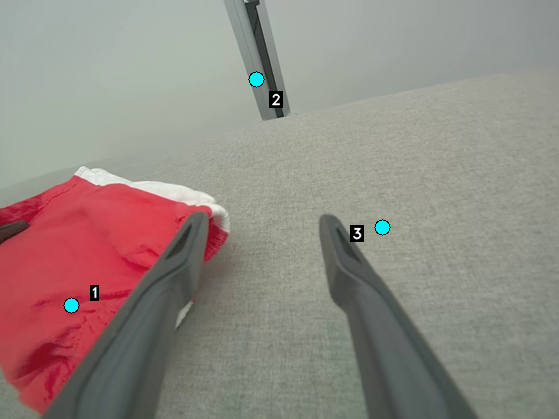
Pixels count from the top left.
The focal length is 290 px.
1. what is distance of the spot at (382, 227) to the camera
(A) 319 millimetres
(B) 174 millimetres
B
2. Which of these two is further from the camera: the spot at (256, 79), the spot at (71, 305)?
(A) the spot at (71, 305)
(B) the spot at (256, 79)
B
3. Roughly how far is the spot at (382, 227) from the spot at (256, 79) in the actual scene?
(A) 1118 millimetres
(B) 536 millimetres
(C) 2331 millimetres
B
